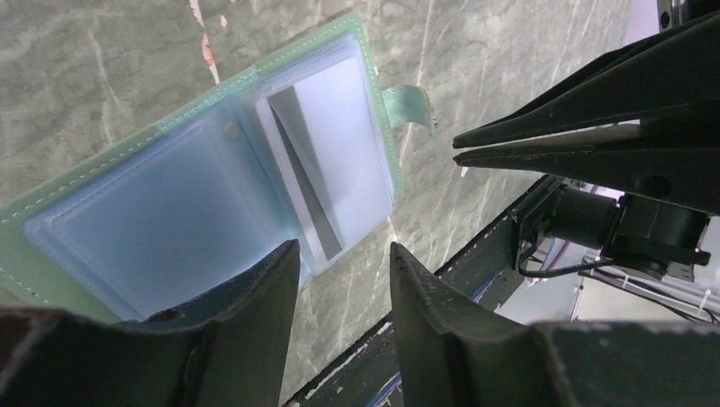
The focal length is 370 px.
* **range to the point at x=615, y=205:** 15.8 inches
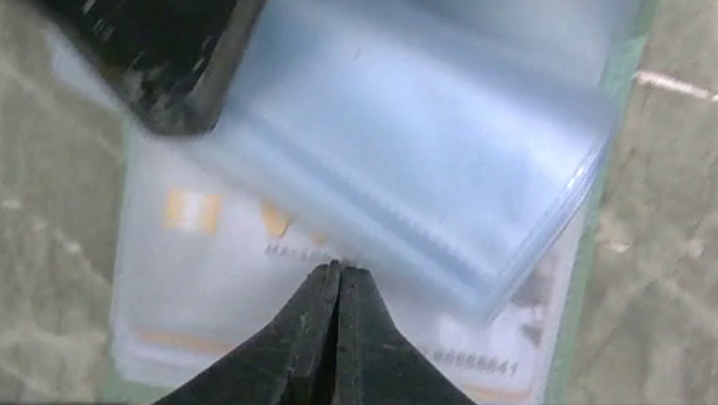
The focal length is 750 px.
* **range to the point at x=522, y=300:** 6.0 inches
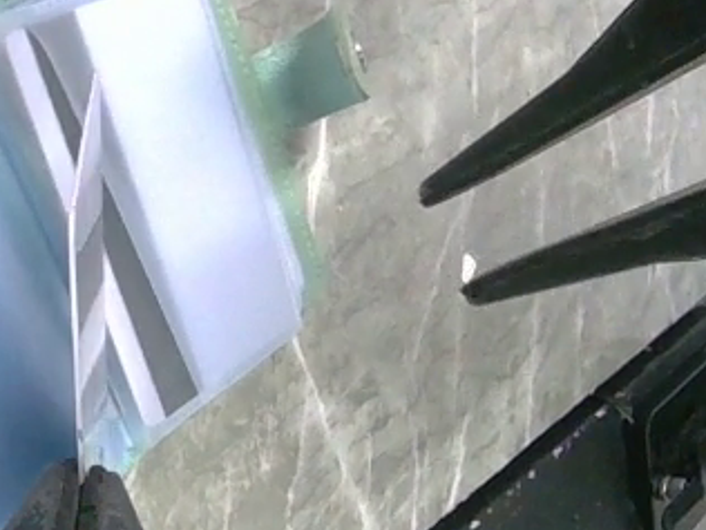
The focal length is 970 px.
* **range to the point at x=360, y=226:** 11.2 inches
